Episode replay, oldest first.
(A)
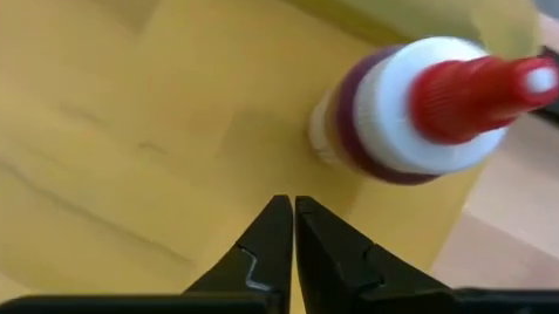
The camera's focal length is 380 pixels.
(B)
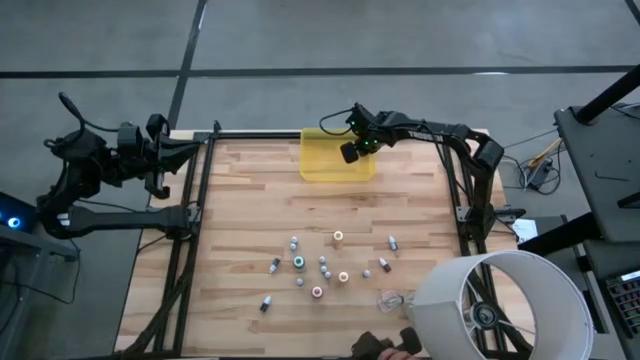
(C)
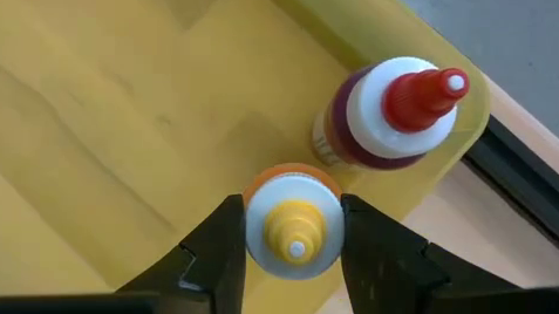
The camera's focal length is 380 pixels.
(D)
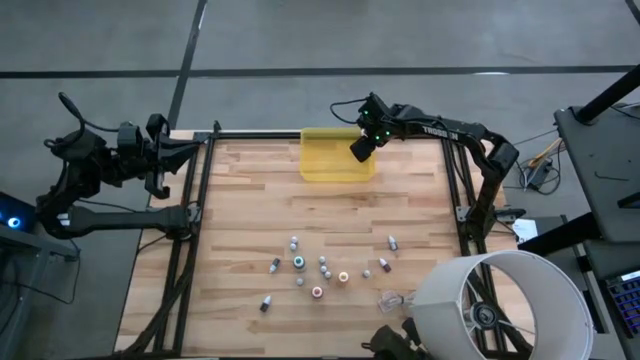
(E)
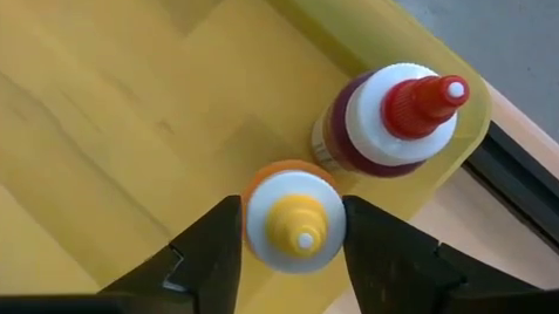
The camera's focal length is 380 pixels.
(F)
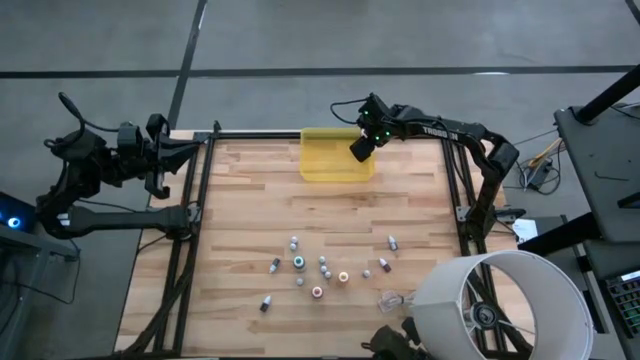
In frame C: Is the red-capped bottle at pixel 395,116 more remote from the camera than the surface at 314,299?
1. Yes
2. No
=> 2
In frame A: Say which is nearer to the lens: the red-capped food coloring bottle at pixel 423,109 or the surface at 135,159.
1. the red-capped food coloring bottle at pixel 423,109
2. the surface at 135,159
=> 1
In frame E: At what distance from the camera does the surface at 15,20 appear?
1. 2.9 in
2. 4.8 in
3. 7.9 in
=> 3
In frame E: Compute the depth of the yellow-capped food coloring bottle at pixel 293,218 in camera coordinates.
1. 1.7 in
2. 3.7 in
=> 2
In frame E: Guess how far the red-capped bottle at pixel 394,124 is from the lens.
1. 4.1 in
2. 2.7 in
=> 1
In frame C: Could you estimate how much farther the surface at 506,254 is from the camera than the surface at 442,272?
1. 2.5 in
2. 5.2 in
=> 2
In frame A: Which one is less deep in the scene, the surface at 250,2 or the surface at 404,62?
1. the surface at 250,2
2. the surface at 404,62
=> 2
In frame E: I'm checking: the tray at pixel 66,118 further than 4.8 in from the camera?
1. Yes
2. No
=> 1
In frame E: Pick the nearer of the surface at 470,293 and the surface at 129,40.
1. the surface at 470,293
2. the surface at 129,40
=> 1
